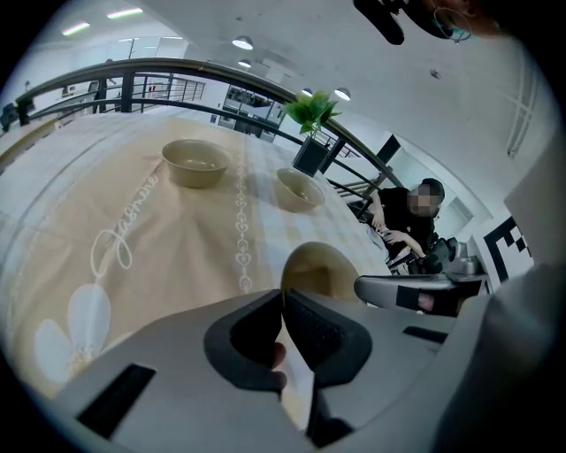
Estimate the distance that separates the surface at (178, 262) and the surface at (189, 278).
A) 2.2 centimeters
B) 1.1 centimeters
A
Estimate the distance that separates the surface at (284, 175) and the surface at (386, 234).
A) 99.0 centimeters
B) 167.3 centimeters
A
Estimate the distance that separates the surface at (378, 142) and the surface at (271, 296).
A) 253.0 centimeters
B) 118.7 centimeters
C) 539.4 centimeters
C
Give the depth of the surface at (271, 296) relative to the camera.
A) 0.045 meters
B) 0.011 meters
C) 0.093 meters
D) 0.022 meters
C
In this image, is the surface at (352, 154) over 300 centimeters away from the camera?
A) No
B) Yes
B
